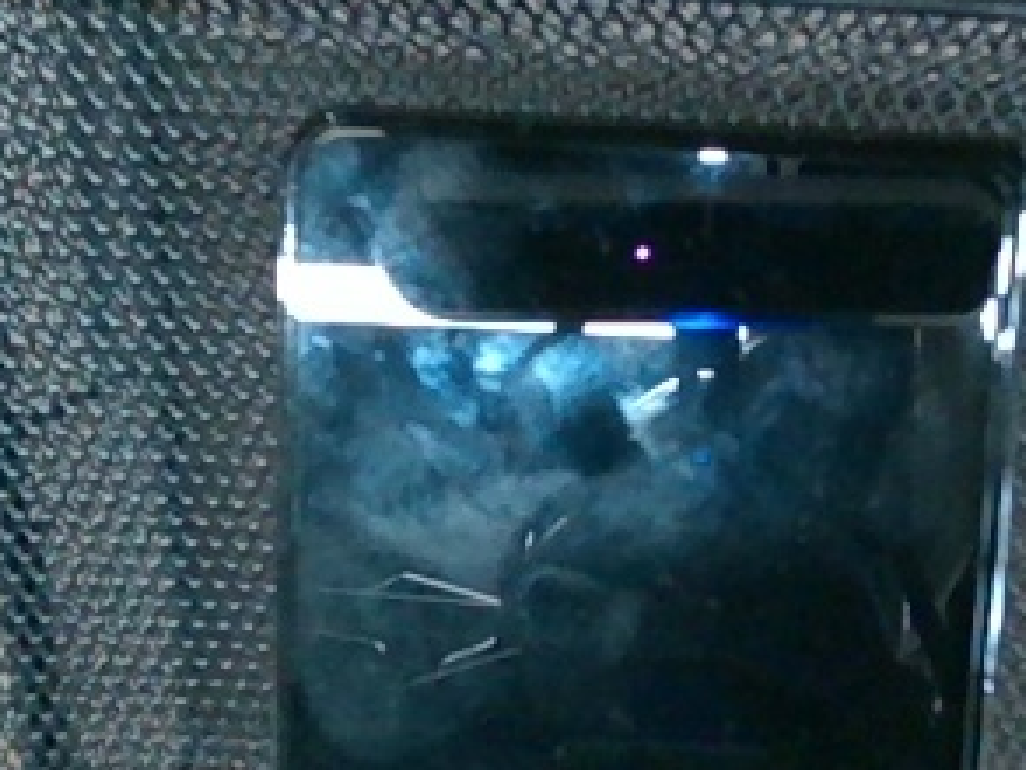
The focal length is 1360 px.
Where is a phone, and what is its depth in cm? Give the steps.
Pixel: (653, 414)
Opposite edges: (281, 677), (981, 696)
Apparent size = √((981 − 281)² + (696 − 677)²) = 700 px
Real size ≈ 7.0 cm
Depth = focal length × real size ÷ apparent size = 1360 × 7.0 ÷ 700 = 13.6 cm
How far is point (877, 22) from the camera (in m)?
0.132
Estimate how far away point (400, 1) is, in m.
0.134
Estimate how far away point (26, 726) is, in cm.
24.9
